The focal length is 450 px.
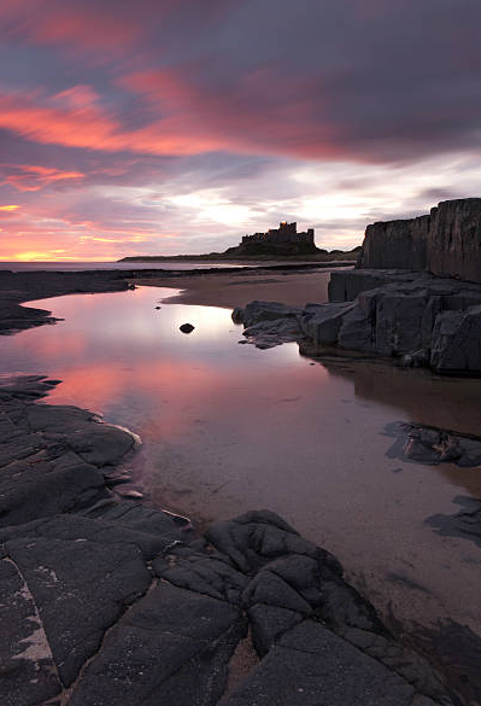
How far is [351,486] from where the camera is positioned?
439 centimetres

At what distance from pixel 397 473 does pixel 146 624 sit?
307cm

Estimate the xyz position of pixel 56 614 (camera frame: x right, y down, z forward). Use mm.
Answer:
(-1035, 1468, 2507)

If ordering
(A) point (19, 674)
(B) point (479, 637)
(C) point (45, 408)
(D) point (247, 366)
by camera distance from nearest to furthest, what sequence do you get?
(A) point (19, 674) → (B) point (479, 637) → (C) point (45, 408) → (D) point (247, 366)

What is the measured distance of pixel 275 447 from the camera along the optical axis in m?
5.37

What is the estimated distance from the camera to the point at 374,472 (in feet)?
15.3

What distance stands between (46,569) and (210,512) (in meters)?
1.49

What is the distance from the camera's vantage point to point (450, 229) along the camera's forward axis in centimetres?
1040

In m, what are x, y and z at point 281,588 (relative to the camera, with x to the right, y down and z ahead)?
(0.25, 1.45, 2.75)

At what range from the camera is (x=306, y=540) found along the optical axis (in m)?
3.40

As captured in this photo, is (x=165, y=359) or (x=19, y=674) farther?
(x=165, y=359)

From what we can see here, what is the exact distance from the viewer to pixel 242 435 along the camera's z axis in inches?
227

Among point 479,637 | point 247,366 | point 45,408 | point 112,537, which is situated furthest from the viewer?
point 247,366

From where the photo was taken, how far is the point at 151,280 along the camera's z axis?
44.1m

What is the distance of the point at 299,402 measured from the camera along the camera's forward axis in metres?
7.19

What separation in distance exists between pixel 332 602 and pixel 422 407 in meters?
4.69

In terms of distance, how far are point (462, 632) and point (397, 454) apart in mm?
2541

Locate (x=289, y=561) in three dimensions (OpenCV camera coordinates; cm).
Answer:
(33, 141, 302)

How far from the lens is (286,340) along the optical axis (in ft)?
41.6

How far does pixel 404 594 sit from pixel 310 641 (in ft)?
3.08

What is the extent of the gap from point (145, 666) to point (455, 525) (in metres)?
2.72

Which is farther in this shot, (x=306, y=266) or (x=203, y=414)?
(x=306, y=266)

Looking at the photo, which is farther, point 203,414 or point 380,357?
point 380,357
